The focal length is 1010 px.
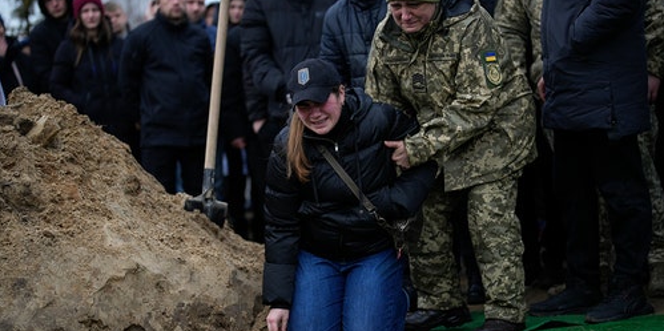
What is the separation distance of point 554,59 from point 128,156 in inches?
102

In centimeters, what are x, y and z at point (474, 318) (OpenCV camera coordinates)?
(87, 93, 618)

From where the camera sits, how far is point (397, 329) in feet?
17.2

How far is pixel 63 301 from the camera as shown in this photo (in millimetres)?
4788

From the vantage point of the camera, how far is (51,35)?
8.71 m

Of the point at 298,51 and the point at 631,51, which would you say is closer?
the point at 631,51

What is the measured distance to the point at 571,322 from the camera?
219 inches

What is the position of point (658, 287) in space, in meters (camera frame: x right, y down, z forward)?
(2.04, 0.77, 6.35)

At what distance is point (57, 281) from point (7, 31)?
20.5 ft

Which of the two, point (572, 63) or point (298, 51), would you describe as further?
point (298, 51)

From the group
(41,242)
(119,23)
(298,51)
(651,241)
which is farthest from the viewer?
(119,23)

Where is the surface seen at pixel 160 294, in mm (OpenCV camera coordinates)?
(-862, 648, 5092)

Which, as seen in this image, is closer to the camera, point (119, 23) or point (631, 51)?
point (631, 51)

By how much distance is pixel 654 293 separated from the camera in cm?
635

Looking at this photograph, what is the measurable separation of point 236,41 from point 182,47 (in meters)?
0.72

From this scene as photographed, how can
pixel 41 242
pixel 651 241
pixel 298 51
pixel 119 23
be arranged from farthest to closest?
pixel 119 23 > pixel 298 51 > pixel 651 241 > pixel 41 242

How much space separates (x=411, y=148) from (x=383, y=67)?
0.67 m

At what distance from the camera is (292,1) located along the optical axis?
7475 millimetres

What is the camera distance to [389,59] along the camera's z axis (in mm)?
5616

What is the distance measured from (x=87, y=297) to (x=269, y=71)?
2977mm

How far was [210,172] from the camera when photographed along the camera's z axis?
20.7ft

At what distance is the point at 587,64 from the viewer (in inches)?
221

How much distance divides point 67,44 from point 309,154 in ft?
13.0
